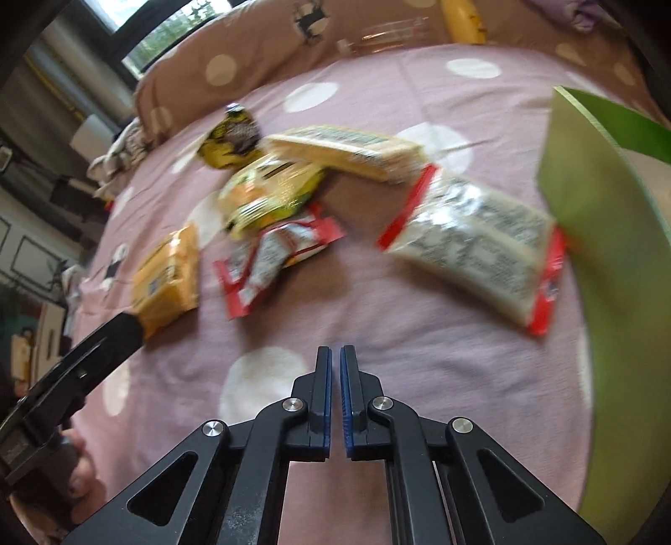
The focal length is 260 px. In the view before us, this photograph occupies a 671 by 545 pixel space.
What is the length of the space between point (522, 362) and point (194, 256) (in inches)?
8.96

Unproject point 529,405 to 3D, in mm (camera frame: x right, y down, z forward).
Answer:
(88, 53, 83)

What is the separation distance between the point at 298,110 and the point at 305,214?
0.176 metres

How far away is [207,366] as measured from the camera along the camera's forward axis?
152 millimetres

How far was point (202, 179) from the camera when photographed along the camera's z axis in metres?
0.253

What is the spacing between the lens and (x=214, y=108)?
403 millimetres

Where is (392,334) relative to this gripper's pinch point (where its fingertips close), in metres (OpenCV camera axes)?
(0.027, -0.014, -0.008)

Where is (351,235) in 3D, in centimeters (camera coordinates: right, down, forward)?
(1.1, -3.0, 15.2)

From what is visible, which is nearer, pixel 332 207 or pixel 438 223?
pixel 438 223

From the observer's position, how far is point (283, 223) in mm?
147

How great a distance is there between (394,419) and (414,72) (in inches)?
12.87

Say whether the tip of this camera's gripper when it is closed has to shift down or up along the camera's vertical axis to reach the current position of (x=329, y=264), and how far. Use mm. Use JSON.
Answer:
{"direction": "up", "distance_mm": 50}

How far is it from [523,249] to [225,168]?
248mm

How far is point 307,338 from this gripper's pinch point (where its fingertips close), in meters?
0.019

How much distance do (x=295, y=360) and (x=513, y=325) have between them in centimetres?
11.3

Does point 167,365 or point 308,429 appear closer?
point 308,429

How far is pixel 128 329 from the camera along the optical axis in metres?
0.086

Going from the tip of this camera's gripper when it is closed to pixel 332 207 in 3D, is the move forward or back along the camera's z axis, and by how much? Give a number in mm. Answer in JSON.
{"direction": "forward", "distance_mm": 37}

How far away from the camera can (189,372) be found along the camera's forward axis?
0.512 feet

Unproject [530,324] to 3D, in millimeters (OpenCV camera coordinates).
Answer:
(91, 17, 94)

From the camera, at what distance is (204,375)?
5.93 inches

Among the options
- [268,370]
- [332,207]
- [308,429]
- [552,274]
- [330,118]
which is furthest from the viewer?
[330,118]

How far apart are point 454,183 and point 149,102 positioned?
64.7 centimetres

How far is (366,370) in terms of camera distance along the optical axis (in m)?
0.118

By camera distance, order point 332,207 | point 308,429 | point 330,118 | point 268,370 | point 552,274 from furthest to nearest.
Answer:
point 330,118 → point 332,207 → point 268,370 → point 552,274 → point 308,429

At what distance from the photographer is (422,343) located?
4.48 inches

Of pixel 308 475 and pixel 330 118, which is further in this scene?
pixel 330 118
